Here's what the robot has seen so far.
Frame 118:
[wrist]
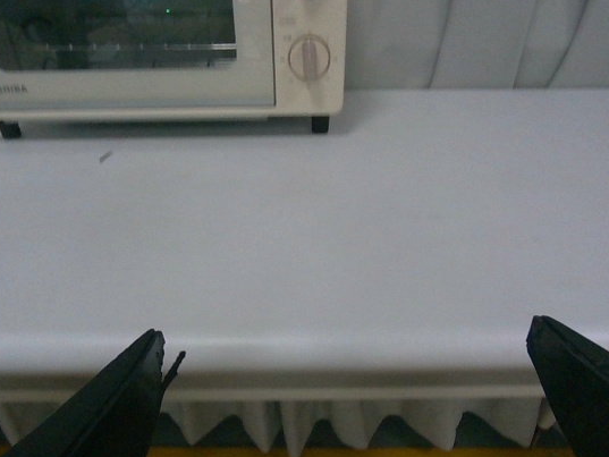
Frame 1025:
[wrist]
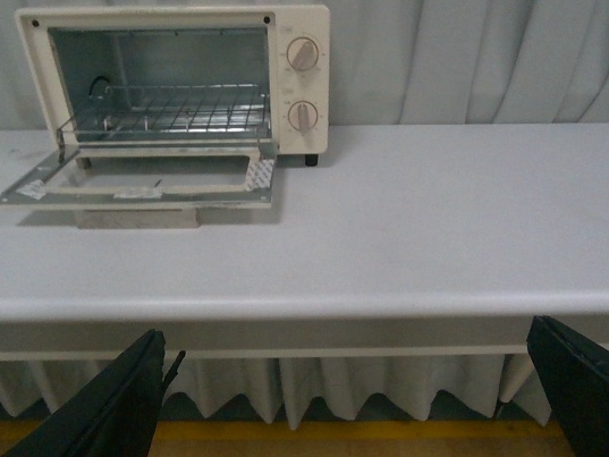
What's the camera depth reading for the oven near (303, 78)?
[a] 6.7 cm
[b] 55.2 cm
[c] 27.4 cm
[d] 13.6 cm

b

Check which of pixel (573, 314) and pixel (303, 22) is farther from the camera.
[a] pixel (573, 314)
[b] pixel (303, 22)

b

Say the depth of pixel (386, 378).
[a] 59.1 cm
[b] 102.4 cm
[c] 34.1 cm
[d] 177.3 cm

b

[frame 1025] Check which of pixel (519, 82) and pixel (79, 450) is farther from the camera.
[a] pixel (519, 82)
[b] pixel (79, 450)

a

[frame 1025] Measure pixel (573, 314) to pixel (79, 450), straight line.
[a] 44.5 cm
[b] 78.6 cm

a

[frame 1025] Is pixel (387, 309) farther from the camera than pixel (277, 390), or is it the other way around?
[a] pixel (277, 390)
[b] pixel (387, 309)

a

